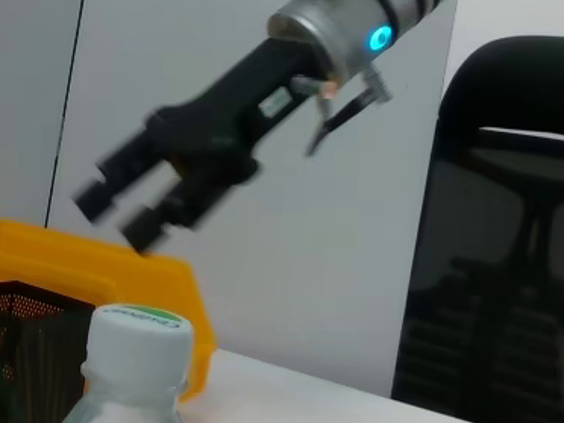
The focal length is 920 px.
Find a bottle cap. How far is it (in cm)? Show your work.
Location: (138, 346)
Edges: (88, 336), (190, 357)
Apparent size = √((190 - 88)² + (357 - 336)²) = 104 px
Physical size ≈ 3.1 cm
Distance from the camera = focal length · physical size / apparent size = 920 · 3.1 / 104 = 27.4 cm
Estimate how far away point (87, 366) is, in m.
0.279
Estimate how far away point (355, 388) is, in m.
0.876
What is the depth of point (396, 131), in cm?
91.8
